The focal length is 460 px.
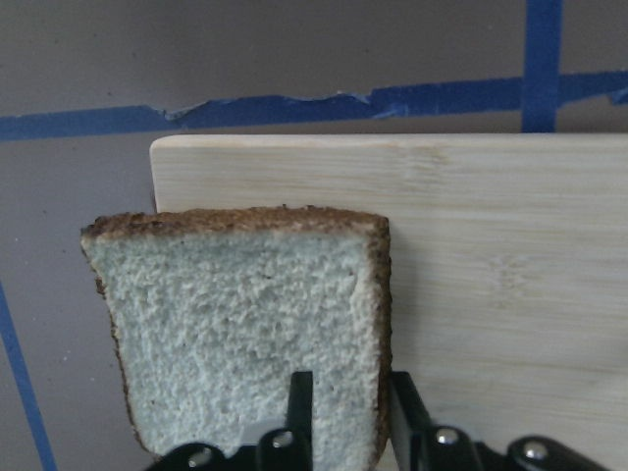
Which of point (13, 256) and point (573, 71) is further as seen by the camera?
point (13, 256)

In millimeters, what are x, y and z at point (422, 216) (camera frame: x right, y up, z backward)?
(35, 6, -149)

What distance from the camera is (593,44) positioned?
0.436ft

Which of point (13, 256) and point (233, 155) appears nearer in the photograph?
point (233, 155)

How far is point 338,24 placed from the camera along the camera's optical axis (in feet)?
0.485

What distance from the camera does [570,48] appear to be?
0.134 m

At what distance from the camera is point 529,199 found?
0.459 ft

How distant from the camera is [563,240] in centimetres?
14.1

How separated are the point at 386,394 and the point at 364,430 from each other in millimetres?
14

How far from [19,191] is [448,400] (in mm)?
199

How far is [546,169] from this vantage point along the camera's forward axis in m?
0.136

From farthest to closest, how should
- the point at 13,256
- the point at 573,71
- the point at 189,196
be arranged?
the point at 13,256, the point at 189,196, the point at 573,71

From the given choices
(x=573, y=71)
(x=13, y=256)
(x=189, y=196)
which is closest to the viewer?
(x=573, y=71)

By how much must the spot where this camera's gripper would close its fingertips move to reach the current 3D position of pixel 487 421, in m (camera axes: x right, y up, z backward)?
(0.050, -0.010, -0.005)

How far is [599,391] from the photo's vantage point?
0.153m

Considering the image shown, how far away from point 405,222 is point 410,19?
0.064 metres

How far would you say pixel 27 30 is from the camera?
17.5 centimetres

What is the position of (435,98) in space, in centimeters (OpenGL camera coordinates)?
(3.9, 4.4, -14.8)

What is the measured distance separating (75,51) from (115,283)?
0.297 feet

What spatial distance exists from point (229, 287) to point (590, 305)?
115 millimetres

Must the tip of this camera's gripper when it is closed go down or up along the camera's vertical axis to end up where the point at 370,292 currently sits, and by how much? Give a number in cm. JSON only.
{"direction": "up", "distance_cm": 4.1}

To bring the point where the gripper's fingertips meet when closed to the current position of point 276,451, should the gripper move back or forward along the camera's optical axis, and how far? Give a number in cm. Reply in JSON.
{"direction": "back", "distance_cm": 5.2}

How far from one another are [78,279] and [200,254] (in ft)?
0.314

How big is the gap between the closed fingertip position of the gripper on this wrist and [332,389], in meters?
0.016

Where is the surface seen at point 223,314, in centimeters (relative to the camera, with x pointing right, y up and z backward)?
(-3.1, -2.6, -15.0)

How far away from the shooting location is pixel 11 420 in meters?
0.252
